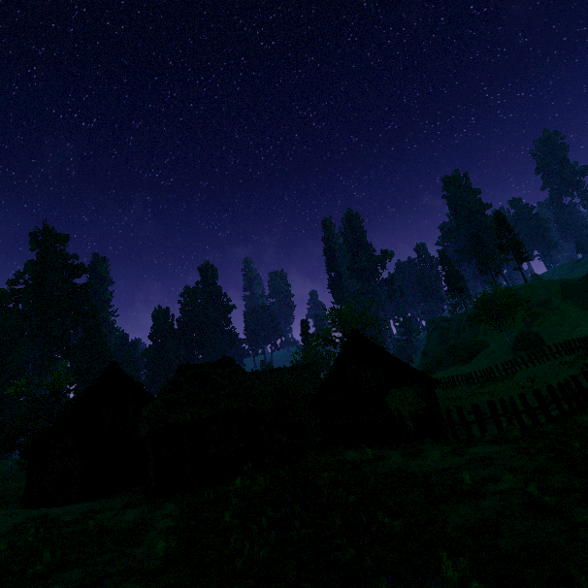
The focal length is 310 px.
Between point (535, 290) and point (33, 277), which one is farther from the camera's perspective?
point (33, 277)

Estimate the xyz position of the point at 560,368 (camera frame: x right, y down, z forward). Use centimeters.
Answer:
(1901, 528, 2197)

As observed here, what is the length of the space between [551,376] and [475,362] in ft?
110

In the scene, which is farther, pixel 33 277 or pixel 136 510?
pixel 33 277

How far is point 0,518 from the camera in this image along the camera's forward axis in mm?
13088

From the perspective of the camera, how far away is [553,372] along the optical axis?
2242cm

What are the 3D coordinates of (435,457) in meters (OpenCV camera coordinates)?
(5.00, 5.76, 10.91)

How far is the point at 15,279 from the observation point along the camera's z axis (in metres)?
74.0

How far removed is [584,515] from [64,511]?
733 inches

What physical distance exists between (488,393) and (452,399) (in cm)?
397

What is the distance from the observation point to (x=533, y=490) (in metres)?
6.46

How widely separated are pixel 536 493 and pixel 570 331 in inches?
2067

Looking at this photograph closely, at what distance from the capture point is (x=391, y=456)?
12309mm

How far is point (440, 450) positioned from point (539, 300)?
57.7m

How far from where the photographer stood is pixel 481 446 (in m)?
10.9

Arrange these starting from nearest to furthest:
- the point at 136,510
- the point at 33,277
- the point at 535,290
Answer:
the point at 136,510, the point at 535,290, the point at 33,277

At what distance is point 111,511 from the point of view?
514 inches

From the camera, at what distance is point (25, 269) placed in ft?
249

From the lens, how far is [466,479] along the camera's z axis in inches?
307

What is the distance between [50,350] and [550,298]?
10245 cm

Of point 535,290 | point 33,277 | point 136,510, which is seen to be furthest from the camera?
point 33,277

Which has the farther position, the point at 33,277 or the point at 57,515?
the point at 33,277

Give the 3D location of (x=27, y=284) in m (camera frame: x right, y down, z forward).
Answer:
(-63.53, -2.22, 74.78)
